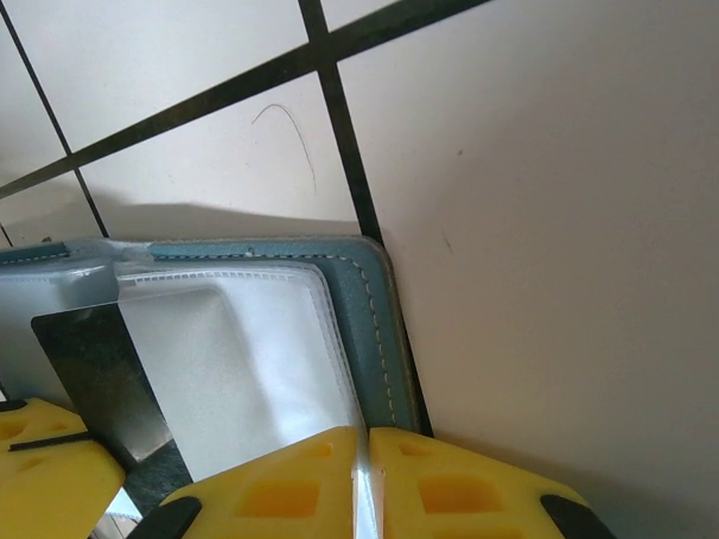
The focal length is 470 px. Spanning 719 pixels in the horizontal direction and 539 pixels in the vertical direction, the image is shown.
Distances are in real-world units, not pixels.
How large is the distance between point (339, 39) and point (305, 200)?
26mm

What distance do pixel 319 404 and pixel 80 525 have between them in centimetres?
7.7

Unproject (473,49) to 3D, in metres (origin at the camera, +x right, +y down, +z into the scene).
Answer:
(0.013, -0.026, 0.055)

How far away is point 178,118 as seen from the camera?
0.094 m

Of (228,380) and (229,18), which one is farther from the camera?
(228,380)

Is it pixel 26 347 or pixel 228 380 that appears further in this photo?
pixel 26 347

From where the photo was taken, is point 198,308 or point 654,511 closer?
point 654,511

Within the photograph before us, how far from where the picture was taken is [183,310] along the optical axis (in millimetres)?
98

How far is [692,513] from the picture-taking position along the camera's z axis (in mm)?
61

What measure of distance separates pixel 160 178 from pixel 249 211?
0.030 meters

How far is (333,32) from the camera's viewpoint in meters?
0.065

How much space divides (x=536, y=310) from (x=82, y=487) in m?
0.120

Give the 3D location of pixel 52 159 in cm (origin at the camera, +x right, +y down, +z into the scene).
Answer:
(-9.1, -3.3, 13.9)

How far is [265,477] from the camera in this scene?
0.069 meters

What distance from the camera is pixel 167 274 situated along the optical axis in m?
0.098

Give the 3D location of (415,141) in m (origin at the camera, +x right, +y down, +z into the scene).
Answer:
(0.008, -0.017, 0.064)

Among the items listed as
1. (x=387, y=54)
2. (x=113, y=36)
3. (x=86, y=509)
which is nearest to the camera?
(x=387, y=54)

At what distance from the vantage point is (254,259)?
88 mm

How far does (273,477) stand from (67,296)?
0.081 metres

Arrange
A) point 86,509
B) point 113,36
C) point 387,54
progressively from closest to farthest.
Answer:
point 387,54 < point 113,36 < point 86,509

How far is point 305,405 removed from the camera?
9.4 centimetres

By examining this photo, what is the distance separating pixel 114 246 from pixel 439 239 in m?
0.088

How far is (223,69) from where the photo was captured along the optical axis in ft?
0.264
